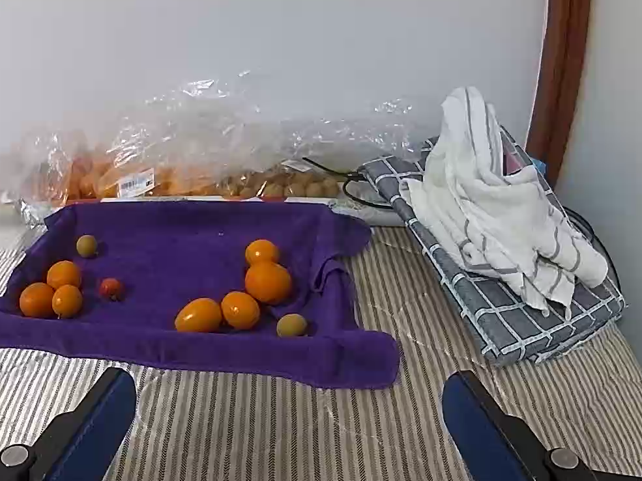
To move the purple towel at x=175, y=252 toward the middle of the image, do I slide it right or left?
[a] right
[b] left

a

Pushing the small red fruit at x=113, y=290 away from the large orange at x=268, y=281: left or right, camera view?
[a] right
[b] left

b

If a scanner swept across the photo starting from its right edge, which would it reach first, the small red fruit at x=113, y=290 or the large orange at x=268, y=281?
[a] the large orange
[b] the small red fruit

a

